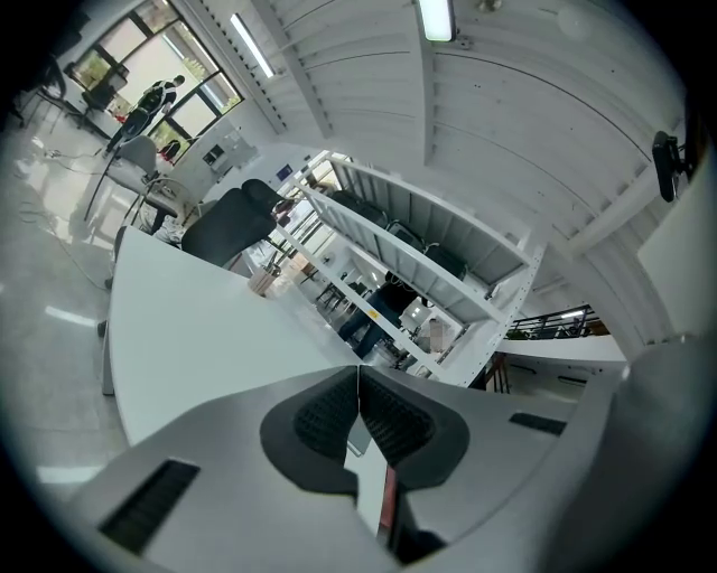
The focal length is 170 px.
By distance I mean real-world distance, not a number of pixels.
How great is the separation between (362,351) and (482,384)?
4734 millimetres

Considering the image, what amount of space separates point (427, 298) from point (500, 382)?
16.209ft

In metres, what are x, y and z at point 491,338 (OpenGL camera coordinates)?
(0.723, -0.289, -0.778)

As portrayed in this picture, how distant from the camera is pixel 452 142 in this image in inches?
59.73

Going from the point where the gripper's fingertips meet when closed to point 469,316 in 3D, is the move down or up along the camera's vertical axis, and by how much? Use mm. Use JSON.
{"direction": "down", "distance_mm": 179}

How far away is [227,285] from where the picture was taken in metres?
0.539

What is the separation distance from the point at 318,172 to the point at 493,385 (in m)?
9.501

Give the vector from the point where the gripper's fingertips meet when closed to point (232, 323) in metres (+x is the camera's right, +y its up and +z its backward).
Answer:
(-0.372, -0.055, -0.304)

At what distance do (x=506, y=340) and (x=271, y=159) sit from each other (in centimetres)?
942.9

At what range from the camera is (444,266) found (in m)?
1.099

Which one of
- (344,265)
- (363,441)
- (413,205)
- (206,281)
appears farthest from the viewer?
(344,265)

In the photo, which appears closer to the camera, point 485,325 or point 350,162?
point 485,325

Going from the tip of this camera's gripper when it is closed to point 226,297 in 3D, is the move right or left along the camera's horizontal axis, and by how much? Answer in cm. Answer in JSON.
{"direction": "left", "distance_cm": 45.6}

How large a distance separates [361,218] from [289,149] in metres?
5.181

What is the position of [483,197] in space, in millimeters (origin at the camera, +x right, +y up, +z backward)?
(1488, 1072, -1644)

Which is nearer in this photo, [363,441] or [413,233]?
[363,441]

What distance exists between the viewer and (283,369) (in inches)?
16.94

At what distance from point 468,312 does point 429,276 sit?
0.411 m

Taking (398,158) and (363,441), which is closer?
(363,441)

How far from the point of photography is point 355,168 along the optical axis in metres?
1.413

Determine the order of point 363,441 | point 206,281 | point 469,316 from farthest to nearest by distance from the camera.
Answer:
1. point 469,316
2. point 206,281
3. point 363,441

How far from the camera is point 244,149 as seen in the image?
9.817 ft

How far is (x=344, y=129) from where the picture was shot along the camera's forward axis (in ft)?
7.836

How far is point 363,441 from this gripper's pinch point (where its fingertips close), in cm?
44.2

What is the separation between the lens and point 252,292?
2.162 ft

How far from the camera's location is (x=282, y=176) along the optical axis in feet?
15.035

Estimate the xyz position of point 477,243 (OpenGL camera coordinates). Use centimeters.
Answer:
(91.4, 33.3, -114.3)
